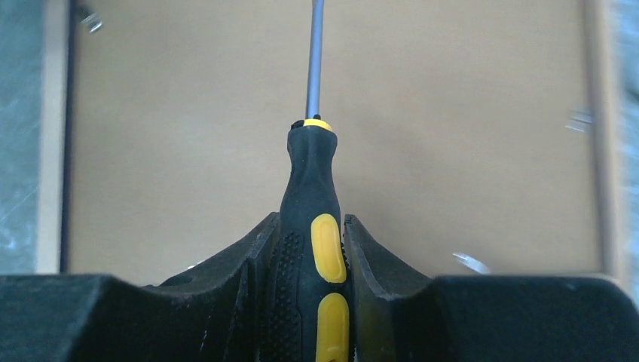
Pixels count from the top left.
Operator: Range to pixel (x=111, y=160)?
Robot: about 24.3 centimetres
Operator: Range to pixel (x=500, y=129)?
Robot: about 26.2 centimetres
Operator: Range to pixel (x=88, y=128)?
Robot: about 24.4 centimetres
Operator: Range to pixel (x=196, y=127)?
Robot: about 24.7 centimetres
Operator: Range to pixel (x=258, y=136)?
Robot: about 24.9 centimetres
Operator: Range to pixel (x=458, y=311)?
Robot: about 3.2 centimetres
